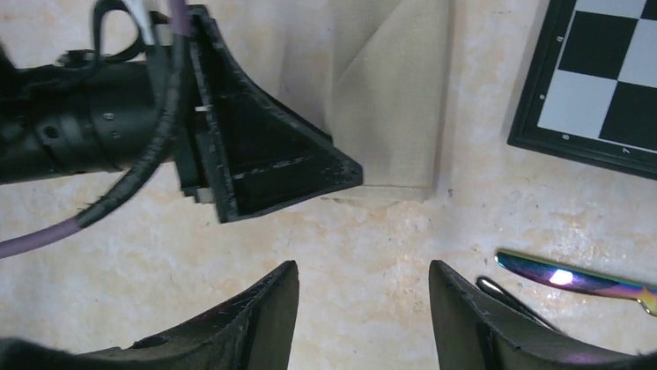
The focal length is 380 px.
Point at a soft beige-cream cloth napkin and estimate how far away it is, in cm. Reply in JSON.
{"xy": [390, 44], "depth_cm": 27.1}
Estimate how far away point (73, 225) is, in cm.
16.0
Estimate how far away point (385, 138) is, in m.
0.277
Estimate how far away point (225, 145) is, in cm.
19.1
